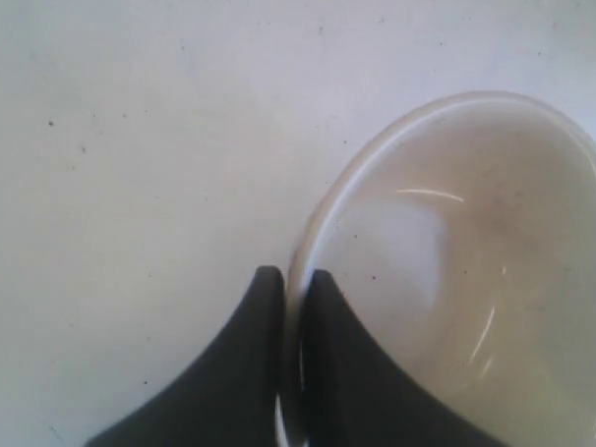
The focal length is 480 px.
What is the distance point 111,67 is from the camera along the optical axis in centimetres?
15.4

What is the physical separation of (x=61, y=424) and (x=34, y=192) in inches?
2.97

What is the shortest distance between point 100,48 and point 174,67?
2.3cm

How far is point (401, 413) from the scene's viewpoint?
0.227ft

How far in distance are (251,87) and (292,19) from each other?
3.0 cm

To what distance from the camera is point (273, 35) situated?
171 millimetres

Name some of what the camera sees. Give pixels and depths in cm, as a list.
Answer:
- bowl (479, 279): 17.5 cm

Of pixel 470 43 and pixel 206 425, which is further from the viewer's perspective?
pixel 470 43

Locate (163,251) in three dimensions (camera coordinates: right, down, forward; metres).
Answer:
(-0.046, 0.010, 0.166)

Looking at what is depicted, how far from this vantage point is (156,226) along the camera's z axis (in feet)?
0.539

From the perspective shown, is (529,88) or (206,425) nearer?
(206,425)

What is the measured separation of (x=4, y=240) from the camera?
0.149 m

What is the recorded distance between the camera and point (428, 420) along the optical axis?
0.068 meters

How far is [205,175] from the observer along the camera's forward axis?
0.551 feet

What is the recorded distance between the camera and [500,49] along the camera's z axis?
206 millimetres

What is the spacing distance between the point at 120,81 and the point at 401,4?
0.110 metres

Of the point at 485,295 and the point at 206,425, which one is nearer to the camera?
the point at 206,425

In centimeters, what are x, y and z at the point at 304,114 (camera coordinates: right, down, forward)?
(0.2, -4.1, 17.9)
